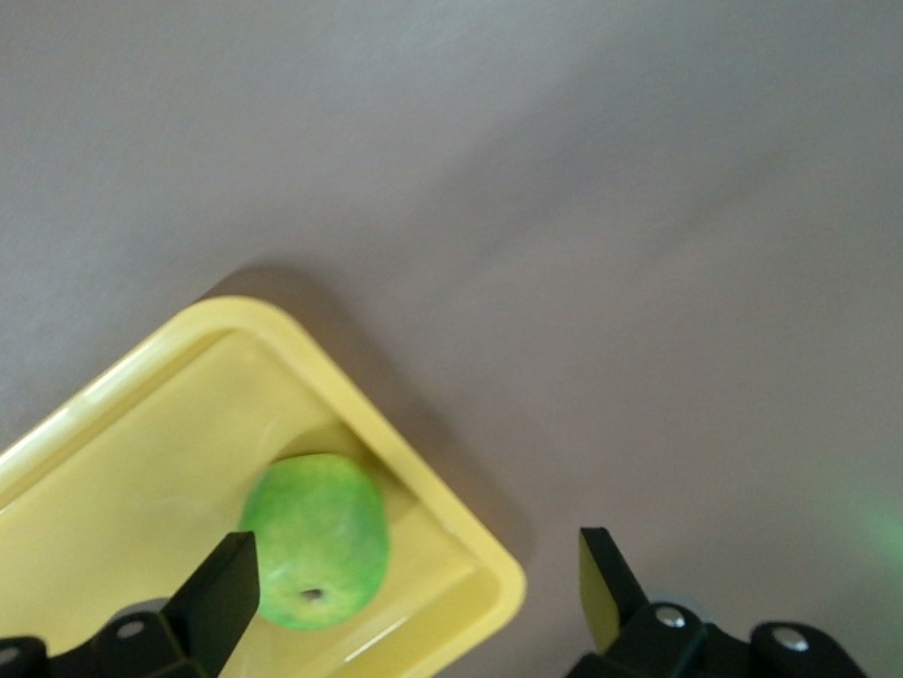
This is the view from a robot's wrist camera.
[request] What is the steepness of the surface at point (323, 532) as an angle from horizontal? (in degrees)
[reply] 44
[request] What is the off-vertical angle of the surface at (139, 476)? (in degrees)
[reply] 89
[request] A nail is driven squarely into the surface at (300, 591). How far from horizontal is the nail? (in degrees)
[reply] 87
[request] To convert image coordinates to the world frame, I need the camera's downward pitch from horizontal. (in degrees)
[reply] 67
